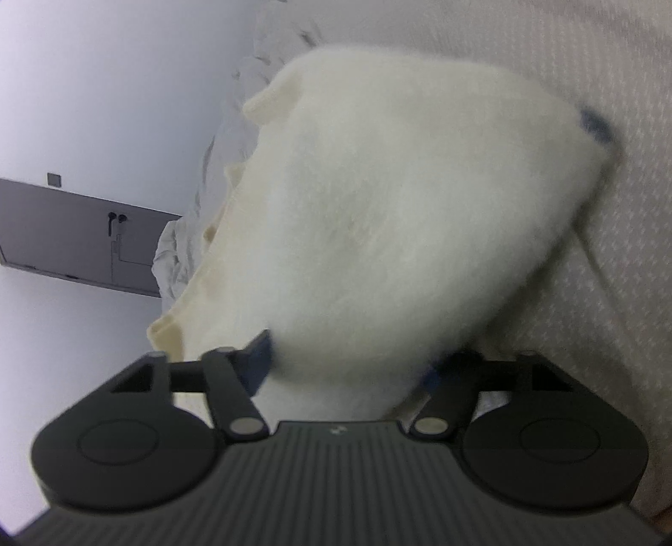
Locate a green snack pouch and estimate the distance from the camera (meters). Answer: I'd need a view that shows the green snack pouch, and this one doesn't.
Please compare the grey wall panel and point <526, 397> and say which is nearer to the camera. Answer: Point <526, 397>
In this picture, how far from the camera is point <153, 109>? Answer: 1.025 metres
